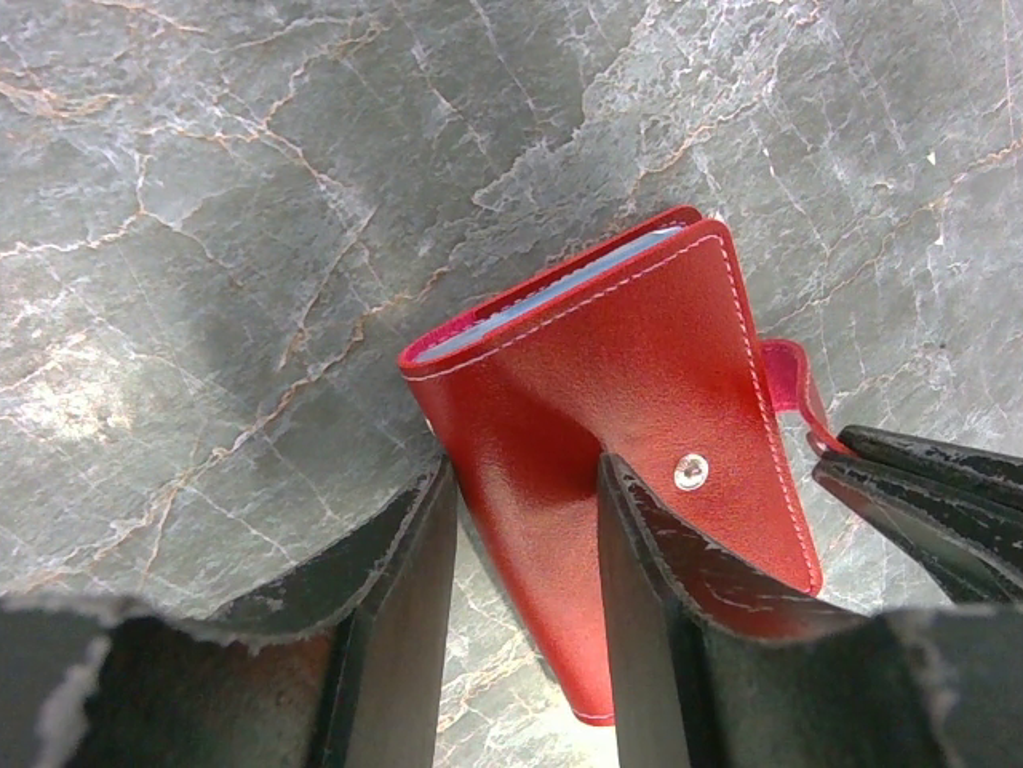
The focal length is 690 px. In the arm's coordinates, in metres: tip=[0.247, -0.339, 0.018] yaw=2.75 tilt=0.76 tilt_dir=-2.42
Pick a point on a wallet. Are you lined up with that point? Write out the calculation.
Wallet: pixel (609, 360)
Where the gripper would land if lowered vertically: (524, 472)
Error right in the picture ≈ 0.015 m
Error up in the picture ≈ 0.024 m
Picture right, in the arm's axes = (cos(yaw), sin(yaw)) = (cos(2.75), sin(2.75)) = (-0.924, 0.382)
Picture up, in the arm's axes = (-sin(yaw), cos(yaw)) = (-0.382, -0.924)
Move = error right × picture right + error up × picture up = 0.015 × (-0.924, 0.382) + 0.024 × (-0.382, -0.924) = (-0.023, -0.016) m
Target = tip + move = (0.247, -0.339) + (-0.023, -0.016) = (0.224, -0.355) m
Distance to move = √((-0.023)² + (-0.016)²) = 0.028 m
Lined up (within 0.02 m)? 0.028 ≥ 0.02, so no
